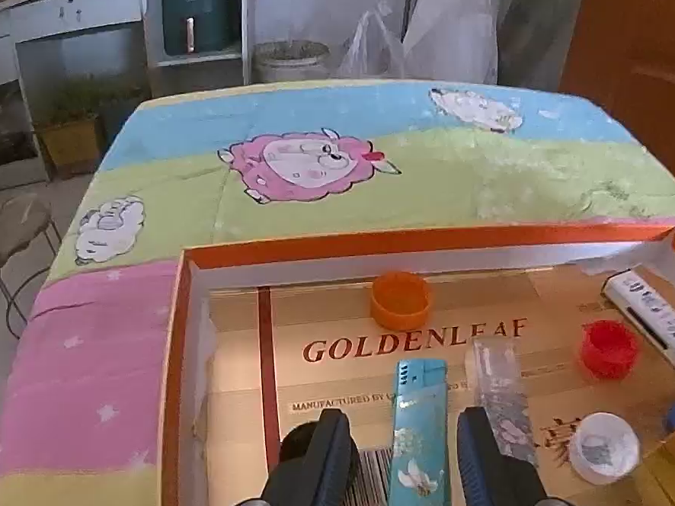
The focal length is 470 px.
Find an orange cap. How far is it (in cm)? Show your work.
Location: (401, 299)
Opposite edges: (370, 301), (430, 301)
Span in pixels = 430 - 370 = 60 px
True span ≈ 3.0 cm
Distance from the camera = focal length × true span / span in pixels = 470 × 3.0 / 60 = 23.5 cm
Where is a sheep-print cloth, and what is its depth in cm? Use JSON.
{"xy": [257, 161], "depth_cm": 33.1}
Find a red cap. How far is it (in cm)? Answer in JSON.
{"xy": [608, 347], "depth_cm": 22.8}
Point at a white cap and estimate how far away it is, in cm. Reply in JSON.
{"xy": [603, 451], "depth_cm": 17.9}
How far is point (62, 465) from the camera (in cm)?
15.2
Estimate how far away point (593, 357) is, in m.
0.217
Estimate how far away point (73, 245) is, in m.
0.248
